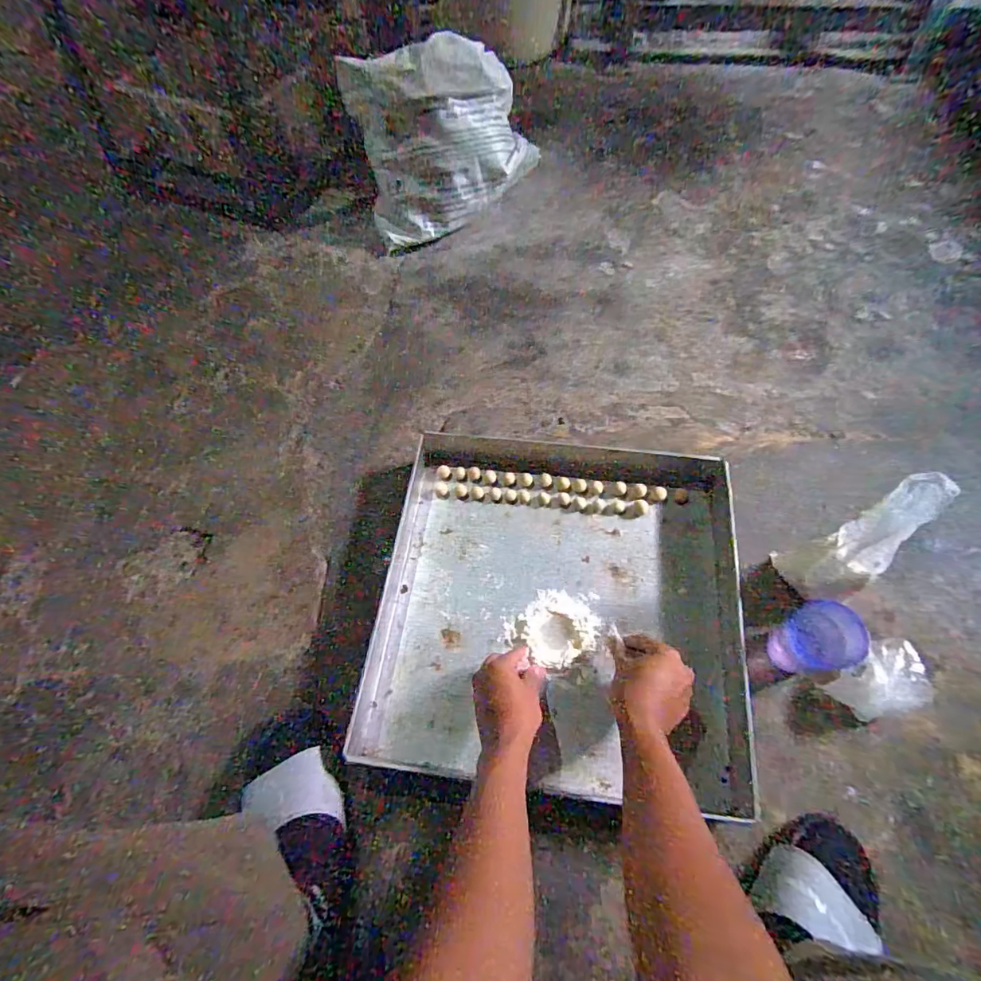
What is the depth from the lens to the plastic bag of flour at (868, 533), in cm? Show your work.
Edges: (789, 586), (959, 488)
Real span across the view ≈ 24.0 cm
Span in the image = √((959 − 789)² + (586 − 488)²) = 196 px
Focal length ≈ 510 px
Distance = focal length × real span / span in the image = 510 × 24.0 / 196 = 62.4 cm
